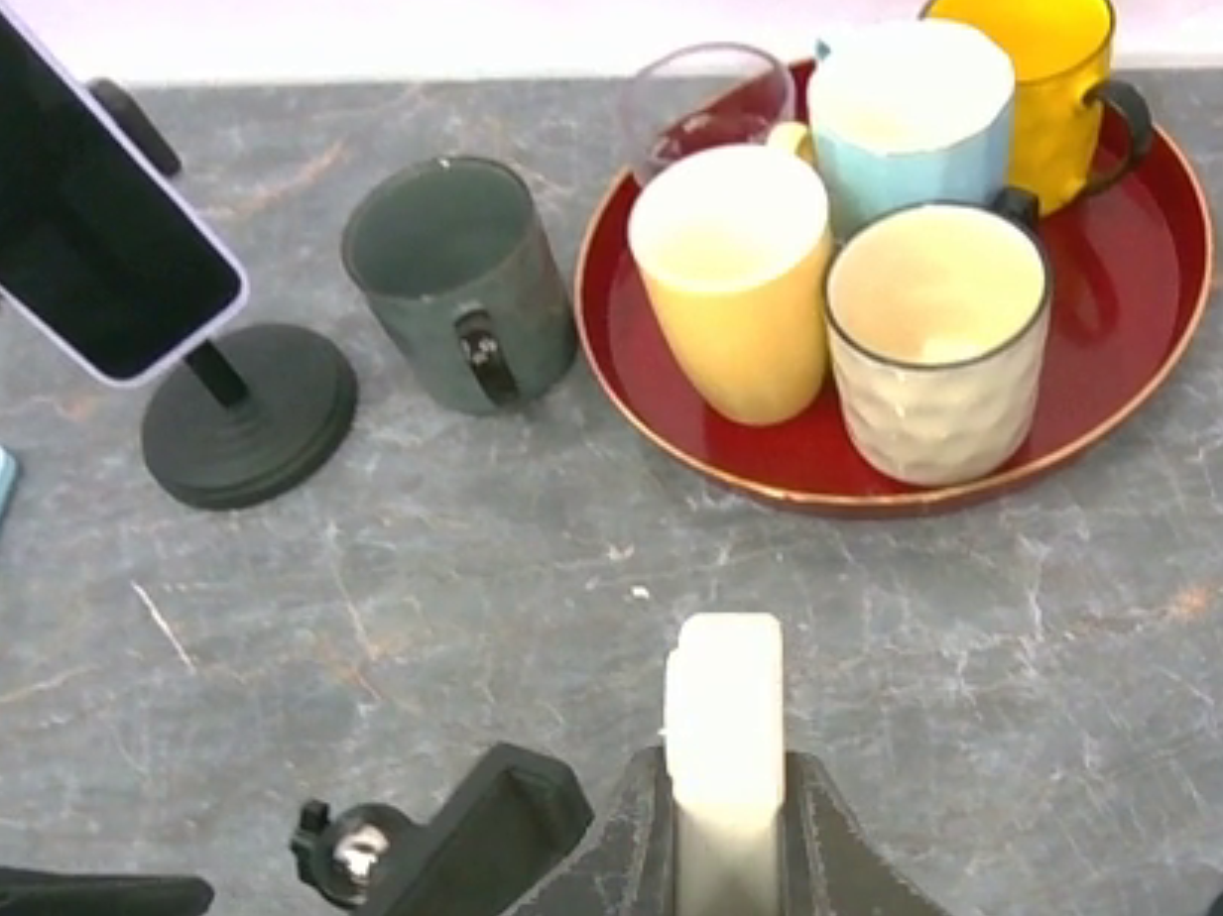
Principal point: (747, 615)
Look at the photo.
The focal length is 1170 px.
Estimate the camera-relative 3D coordinates of the grey mug. Units: centimetres. Axes: x right, y down, z forward.
(-16.0, -17.5, 55.2)
